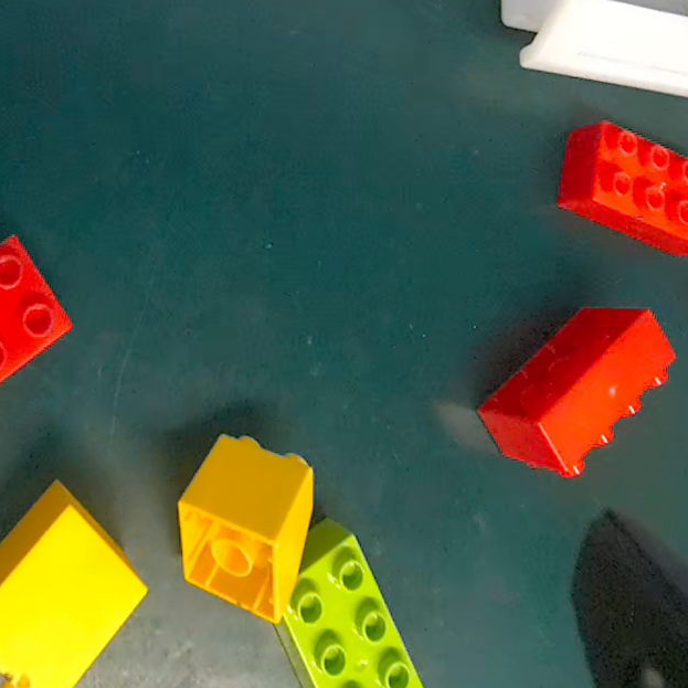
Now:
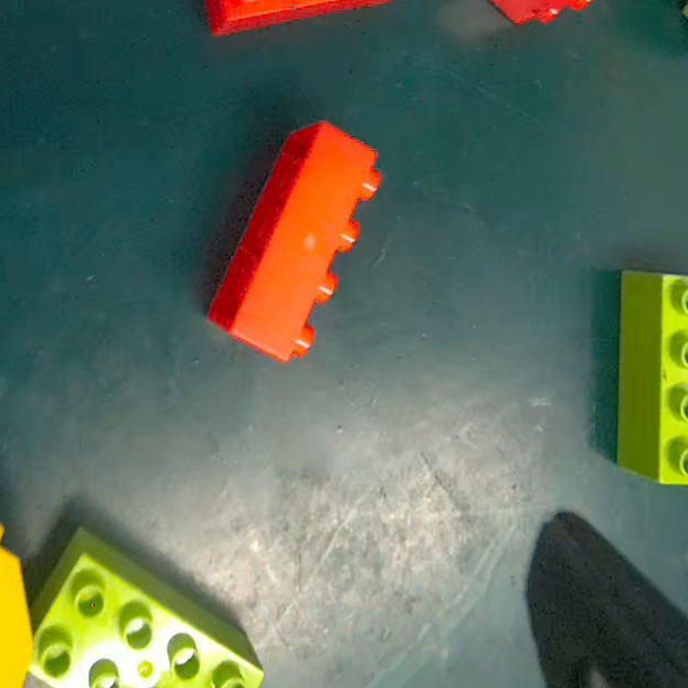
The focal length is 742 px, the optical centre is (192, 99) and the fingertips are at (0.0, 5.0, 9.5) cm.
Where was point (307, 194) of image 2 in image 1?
[621, 357]
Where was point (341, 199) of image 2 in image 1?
[642, 376]
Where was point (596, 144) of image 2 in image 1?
out of view
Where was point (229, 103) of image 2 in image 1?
[551, 259]
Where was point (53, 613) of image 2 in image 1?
[316, 567]
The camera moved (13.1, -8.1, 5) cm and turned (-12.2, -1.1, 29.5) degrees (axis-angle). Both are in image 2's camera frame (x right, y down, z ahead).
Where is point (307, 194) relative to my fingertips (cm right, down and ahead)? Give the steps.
Match in image 1: (621, 357)
Lens distortion: small
With the camera's turn undone = (621, 357) rotated by (12.2, 1.1, -29.5) degrees = (664, -44)
Disparity in x = 664 - 307 = 357 px
Pixels from centre = 664 - 192 = 472 px
Depth = (focal length * move right - pixels from centre * move ahead) / disparity = (742 * 13.1 - 472 * 5) / 357 = (9720.2 - 2360) / 357 = 7360.2 / 357 = 20.6 cm
Right of the camera = (x - centre x) * depth / focal length = (307 - 192) * 20.6 / 742 = 3.2 cm
Down from the camera = (y - centre y) * depth / focal length = (194 - 99) * 20.6 / 742 = 2.6 cm
Offset = (right, down, depth) - fingertips = (3.2, 2.6, 20.6) - (0.0, 5.0, 9.5) = (3.2, -2.4, 11.1) cm
If I closed now, would that point be between the fingertips? no
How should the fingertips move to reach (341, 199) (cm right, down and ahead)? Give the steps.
Match in image 1: (642, 376)
Lens distortion: small
With the camera's turn undone = (642, 376) rotated by (12.2, 1.1, -29.5) degrees = (690, -37)
Disparity in x = 690 - 341 = 349 px
Pixels from centre = 690 - 192 = 498 px
Depth = (focal length * move right - pixels from centre * move ahead) / disparity = (742 * 13.1 - 498 * 5) / 349 = (9720.2 - 2490) / 349 = 7230.2 / 349 = 20.7 cm
Right of the camera: about 4.2 cm
Down from the camera: about 2.6 cm
Offset = (right, down, depth) - fingertips = (4.2, 2.6, 20.7) - (0.0, 5.0, 9.5) = (4.2, -2.4, 11.2) cm
If I closed now, would that point be between the fingertips? no
